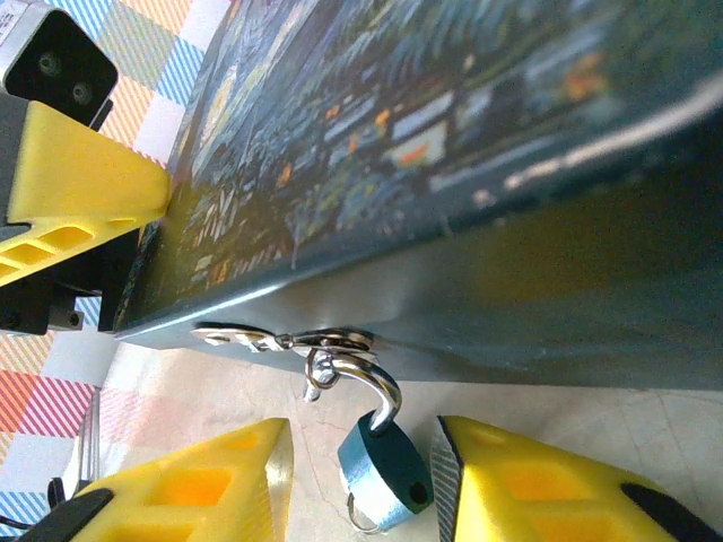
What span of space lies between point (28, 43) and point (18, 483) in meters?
0.712

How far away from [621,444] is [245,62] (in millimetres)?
115

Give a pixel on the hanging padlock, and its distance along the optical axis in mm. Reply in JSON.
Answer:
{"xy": [384, 480], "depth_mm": 105}

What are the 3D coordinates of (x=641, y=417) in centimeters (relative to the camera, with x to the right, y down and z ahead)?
(5.3, 2.7, 8.2)

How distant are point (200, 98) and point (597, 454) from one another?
0.151m

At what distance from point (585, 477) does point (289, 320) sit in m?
0.050

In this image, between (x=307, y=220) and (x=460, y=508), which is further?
(x=460, y=508)

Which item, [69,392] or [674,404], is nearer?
[674,404]

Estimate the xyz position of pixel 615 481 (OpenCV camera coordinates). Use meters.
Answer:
(0.038, 0.031, 0.064)

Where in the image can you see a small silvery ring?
(362, 522)

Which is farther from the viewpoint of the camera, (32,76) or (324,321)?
(32,76)

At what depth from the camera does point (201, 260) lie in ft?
0.249

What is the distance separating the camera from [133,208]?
125mm

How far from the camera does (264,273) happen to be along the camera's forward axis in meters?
0.050

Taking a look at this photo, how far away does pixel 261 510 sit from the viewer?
6.6 centimetres

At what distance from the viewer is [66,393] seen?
647 mm

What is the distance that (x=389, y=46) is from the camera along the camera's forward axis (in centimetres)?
4.3

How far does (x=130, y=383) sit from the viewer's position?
1.533 feet

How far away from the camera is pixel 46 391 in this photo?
0.634m
